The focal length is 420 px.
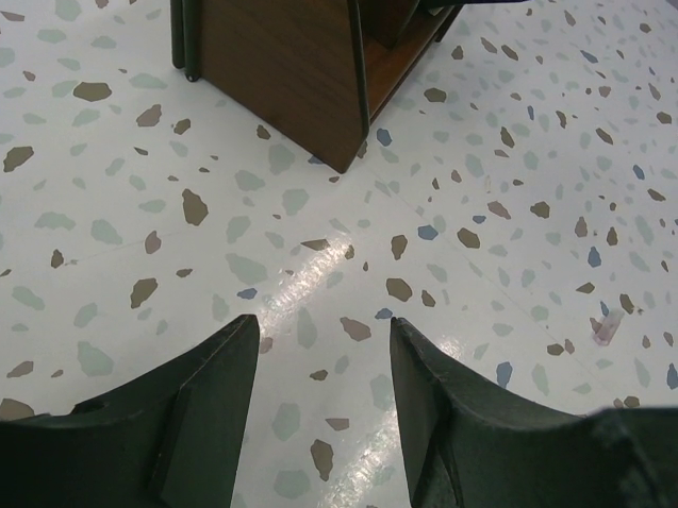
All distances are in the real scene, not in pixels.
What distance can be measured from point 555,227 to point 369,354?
0.19 meters

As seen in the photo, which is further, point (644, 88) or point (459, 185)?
point (644, 88)

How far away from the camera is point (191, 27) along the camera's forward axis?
0.25m

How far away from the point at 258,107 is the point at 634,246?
32.4cm

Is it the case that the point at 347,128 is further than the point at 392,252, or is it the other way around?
the point at 392,252

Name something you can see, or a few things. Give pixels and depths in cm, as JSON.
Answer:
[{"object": "organizer", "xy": [286, 73], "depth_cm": 24.2}]

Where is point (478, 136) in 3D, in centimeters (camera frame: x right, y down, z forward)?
(11.5, -9.7, 34.1)

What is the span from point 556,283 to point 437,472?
0.27 meters

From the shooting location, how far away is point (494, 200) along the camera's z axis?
32.0 cm

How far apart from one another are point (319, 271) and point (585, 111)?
317mm

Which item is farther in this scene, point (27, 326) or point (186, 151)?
point (186, 151)

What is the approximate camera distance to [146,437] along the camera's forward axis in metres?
0.06

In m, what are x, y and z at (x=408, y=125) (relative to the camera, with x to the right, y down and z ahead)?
(0.054, -0.101, 0.325)

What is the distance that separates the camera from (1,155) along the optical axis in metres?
0.24

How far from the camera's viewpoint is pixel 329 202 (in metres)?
0.28

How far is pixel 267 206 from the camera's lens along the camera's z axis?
26.9 cm

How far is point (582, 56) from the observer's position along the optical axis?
423 mm

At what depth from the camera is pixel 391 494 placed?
22.4 cm
